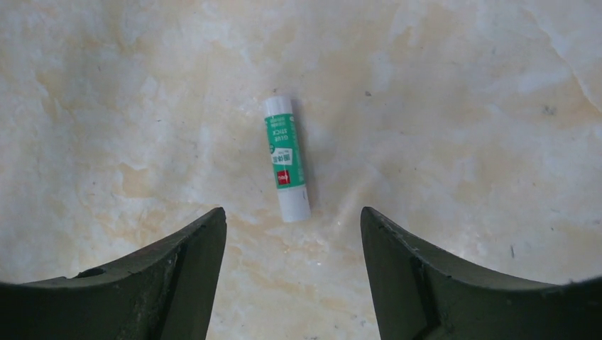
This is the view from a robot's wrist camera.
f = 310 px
Taking the glue stick at pixel (287, 159) as the reference, how far behind it is the surface at (13, 50) in depth in millimetres?
~87 millimeters
Which sits closer to the camera, the surface at (119, 273) or the surface at (228, 195), in this frame?
the surface at (119, 273)
The surface at (106, 120) vs the surface at (25, 277): is the first one farther from the camera? Return a boolean.
false
The surface at (85, 35) — depth in millimetres?
~259 millimeters
